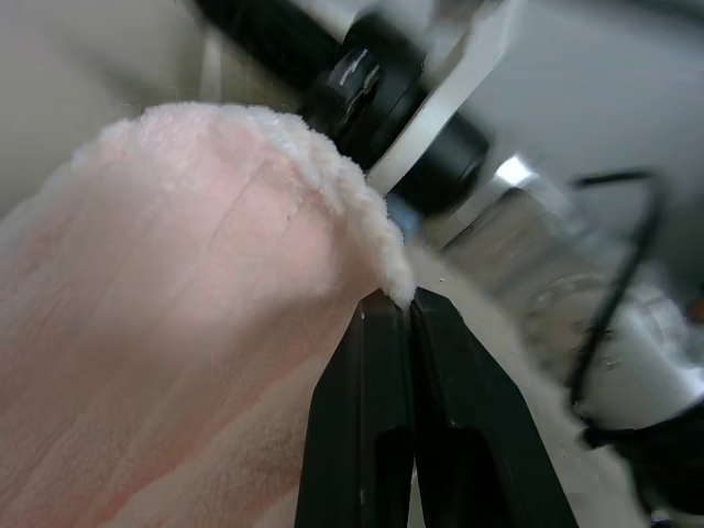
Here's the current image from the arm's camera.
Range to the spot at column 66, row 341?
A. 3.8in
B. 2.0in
A.
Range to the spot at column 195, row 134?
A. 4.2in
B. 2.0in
A.
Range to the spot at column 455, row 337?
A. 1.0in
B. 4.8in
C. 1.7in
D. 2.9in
D.
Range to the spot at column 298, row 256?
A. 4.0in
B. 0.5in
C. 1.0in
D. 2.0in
A.
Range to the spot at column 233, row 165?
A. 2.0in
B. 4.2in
B.
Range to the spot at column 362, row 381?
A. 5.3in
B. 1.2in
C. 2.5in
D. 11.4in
C.
